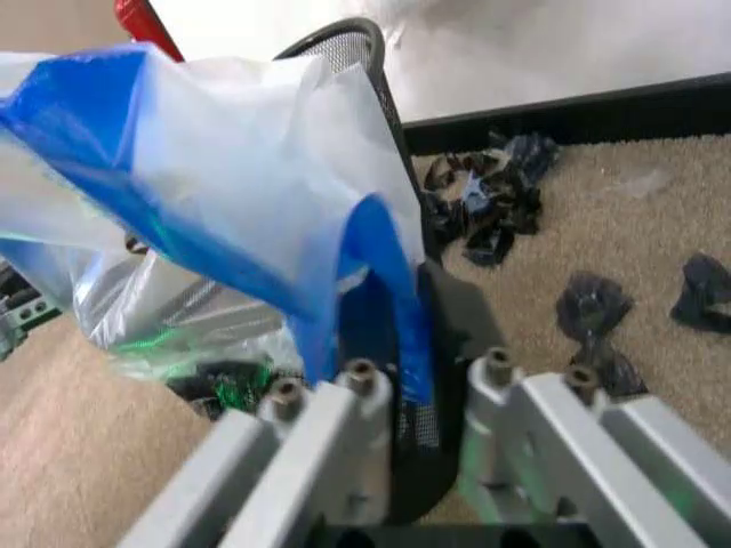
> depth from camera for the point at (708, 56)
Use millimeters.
about 359 mm
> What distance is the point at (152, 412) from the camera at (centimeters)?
about 68.7 cm
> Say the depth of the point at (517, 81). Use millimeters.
about 482 mm
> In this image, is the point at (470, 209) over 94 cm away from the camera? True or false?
false
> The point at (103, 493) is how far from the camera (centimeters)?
about 63.8 cm
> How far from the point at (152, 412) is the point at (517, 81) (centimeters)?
about 73.4 cm
